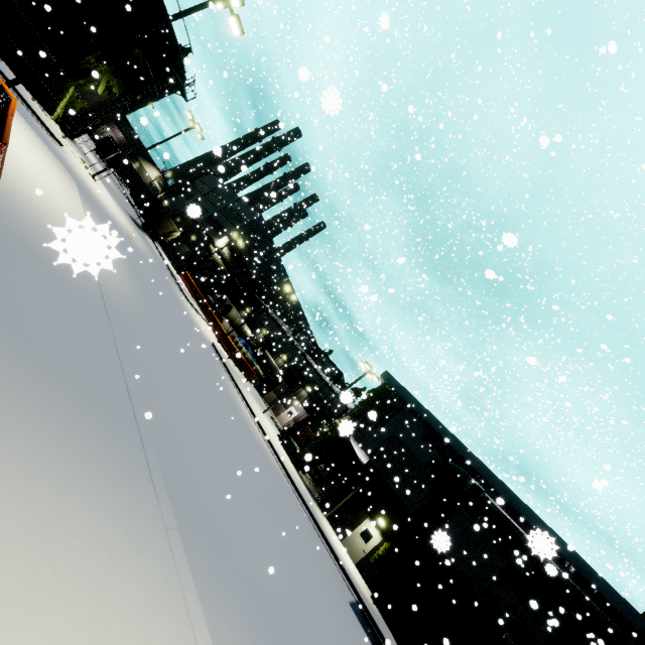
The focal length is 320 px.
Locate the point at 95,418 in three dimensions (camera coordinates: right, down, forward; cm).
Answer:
(-370, 157, 525)

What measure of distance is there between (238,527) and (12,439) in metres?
6.49

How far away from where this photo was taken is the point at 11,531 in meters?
2.96

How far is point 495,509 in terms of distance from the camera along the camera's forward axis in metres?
19.5

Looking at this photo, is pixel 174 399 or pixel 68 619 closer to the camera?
pixel 68 619

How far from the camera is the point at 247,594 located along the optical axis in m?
6.72

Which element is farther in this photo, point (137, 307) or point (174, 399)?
point (137, 307)

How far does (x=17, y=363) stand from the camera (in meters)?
4.43

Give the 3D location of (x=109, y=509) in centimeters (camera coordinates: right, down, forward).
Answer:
(-280, 245, 423)

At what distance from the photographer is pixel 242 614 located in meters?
6.05

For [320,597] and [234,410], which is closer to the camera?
[320,597]

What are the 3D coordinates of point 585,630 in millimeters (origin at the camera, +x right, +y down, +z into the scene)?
(13737, 16110, 16875)

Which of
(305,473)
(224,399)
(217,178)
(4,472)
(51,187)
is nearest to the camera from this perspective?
(4,472)

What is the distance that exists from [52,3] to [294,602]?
36295mm

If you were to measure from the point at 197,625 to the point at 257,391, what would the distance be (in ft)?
125

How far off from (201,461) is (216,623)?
14.2ft

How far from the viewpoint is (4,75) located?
19094 millimetres

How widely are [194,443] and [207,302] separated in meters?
33.4

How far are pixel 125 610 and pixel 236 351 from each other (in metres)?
31.1

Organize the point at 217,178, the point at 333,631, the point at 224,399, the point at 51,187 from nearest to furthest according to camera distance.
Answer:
the point at 333,631, the point at 51,187, the point at 224,399, the point at 217,178

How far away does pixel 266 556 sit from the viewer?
8961 mm

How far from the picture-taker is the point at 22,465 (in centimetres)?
348

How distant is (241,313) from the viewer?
50.7 metres
